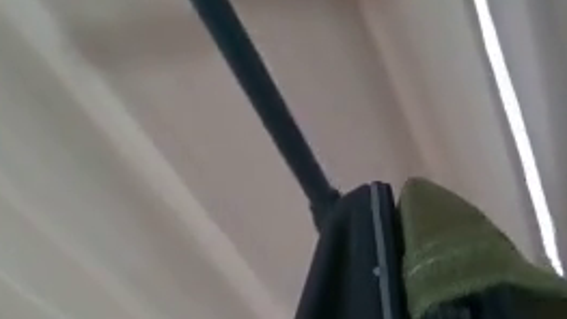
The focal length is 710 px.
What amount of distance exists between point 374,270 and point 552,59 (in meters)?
0.639

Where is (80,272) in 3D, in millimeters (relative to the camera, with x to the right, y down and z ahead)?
(-298, 169, 1067)

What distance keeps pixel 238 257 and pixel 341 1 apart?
41.3 cm

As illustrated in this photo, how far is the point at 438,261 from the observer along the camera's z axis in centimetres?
9.9

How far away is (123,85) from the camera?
2.542 ft

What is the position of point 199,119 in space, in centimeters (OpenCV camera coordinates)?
(-9.2, -4.3, 81.1)

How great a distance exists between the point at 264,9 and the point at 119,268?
51.5 centimetres

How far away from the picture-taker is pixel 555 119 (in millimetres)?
723

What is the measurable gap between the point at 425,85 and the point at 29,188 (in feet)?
1.724

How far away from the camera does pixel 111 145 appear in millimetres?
865

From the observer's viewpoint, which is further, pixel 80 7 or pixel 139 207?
pixel 139 207

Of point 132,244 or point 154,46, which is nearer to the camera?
point 154,46

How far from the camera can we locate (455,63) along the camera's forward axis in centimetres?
70.3

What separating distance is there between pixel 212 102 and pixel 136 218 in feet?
0.814

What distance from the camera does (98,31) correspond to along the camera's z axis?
73.3cm

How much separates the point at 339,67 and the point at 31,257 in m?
0.574

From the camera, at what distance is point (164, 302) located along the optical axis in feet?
3.601

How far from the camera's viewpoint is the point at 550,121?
72.4 centimetres

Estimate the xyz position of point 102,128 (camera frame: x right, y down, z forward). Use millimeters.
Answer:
(-205, -34, 842)

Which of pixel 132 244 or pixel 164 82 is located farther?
pixel 132 244

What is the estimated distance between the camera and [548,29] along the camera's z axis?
657 mm
